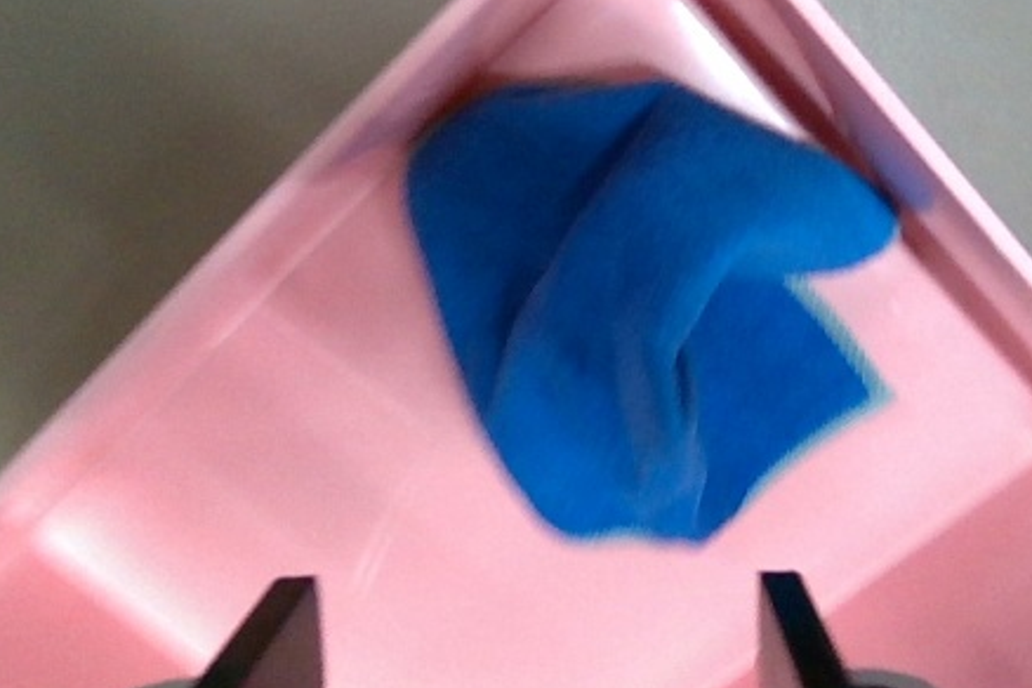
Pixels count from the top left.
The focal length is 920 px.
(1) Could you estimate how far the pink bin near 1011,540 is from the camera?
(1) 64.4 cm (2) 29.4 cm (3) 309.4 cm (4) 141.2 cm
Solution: 2
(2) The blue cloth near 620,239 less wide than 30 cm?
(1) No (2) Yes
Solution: 2
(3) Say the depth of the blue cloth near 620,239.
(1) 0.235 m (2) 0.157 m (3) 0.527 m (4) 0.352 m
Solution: 1
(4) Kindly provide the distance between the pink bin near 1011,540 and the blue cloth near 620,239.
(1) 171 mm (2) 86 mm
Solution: 1
